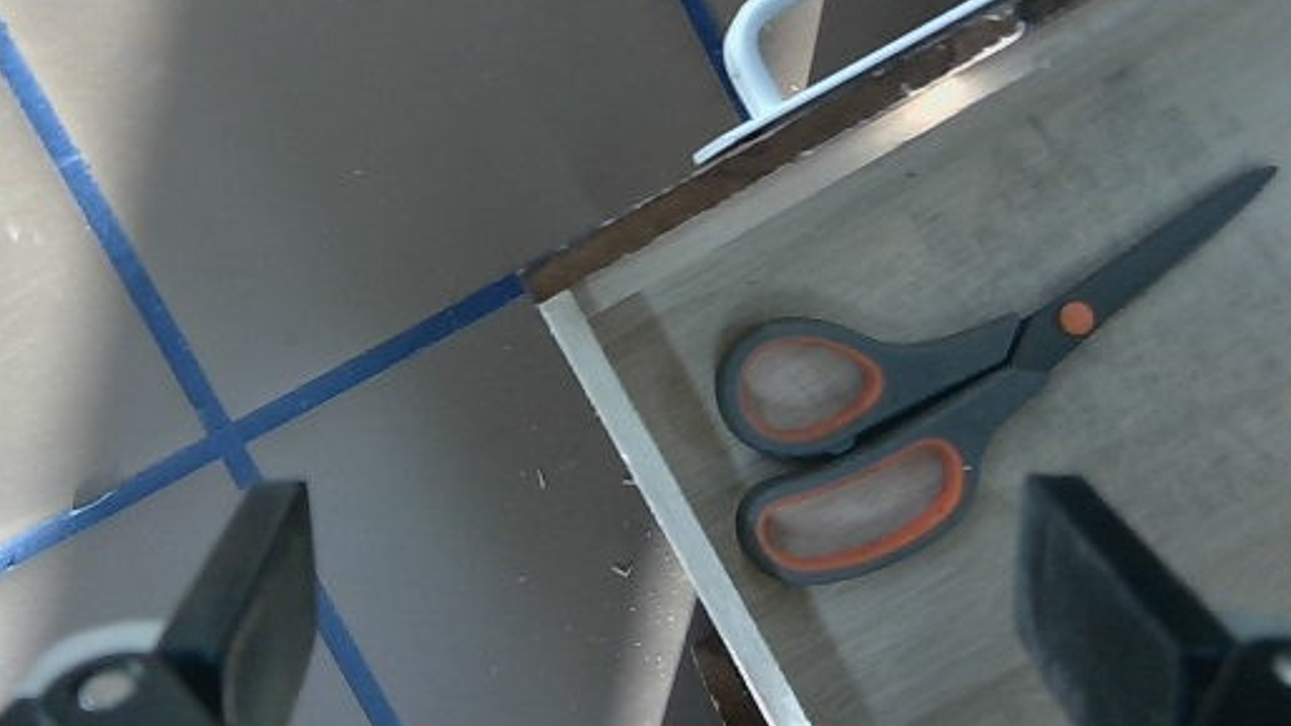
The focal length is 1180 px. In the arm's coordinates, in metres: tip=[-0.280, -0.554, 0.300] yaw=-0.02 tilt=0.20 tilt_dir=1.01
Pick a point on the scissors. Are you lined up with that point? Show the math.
Scissors: pixel (807, 385)
Going straight down, the gripper lands at: (578, 334)
Offset right in the picture ≈ 0.074 m
Offset up in the picture ≈ -0.025 m
Picture right, in the arm's axes = (cos(yaw), sin(yaw)) = (cos(-0.02), sin(-0.02)) = (1.000, -0.020)
Picture up, in the arm's axes = (-sin(yaw), cos(yaw)) = (0.020, 1.000)
Move = offset right * picture right + offset up * picture up = 0.074 * (1.000, -0.020) + (-0.025) * (0.020, 1.000) = (0.073, -0.026) m
Goal = tip + move = (-0.280, -0.554) + (0.073, -0.026) = (-0.207, -0.580) m
Distance to move = sqrt(0.073^2 + (-0.026)^2) = 0.077 m
Lined up (within 0.02 m)? 0.077 >= 0.02, so no
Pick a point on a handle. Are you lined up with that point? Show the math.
Handle: pixel (842, 521)
Going straight down, the gripper lands at: (578, 334)
Offset right in the picture ≈ 0.082 m
Offset up in the picture ≈ -0.065 m
Picture right, in the arm's axes = (cos(yaw), sin(yaw)) = (cos(-0.02), sin(-0.02)) = (1.000, -0.020)
Picture up, in the arm's axes = (-sin(yaw), cos(yaw)) = (0.020, 1.000)
Move = offset right * picture right + offset up * picture up = 0.082 * (1.000, -0.020) + (-0.065) * (0.020, 1.000) = (0.081, -0.067) m
Goal = tip + move = (-0.280, -0.554) + (0.081, -0.067) = (-0.199, -0.621) m
Distance to move = sqrt(0.081^2 + (-0.067)^2) = 0.105 m
Lined up (within 0.02 m)? 0.105 >= 0.02, so no
